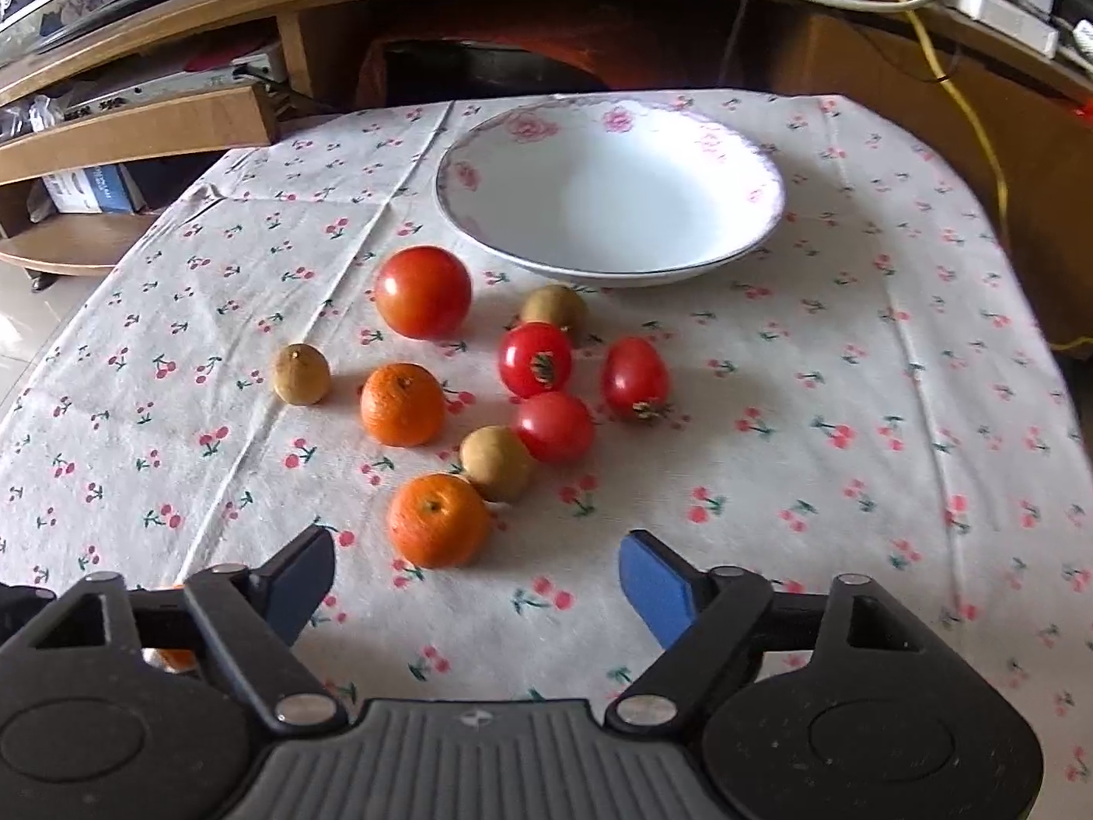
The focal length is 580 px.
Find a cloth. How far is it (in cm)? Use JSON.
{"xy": [870, 413], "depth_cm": 20.7}
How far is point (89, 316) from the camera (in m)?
0.31
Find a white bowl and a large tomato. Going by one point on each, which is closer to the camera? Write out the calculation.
White bowl: pixel (585, 192), depth ≈ 31.5 cm
Large tomato: pixel (421, 293), depth ≈ 23.8 cm
Depths: 23.8 < 31.5
Closer to the camera: large tomato
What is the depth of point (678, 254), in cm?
27.1
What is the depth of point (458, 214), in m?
0.28
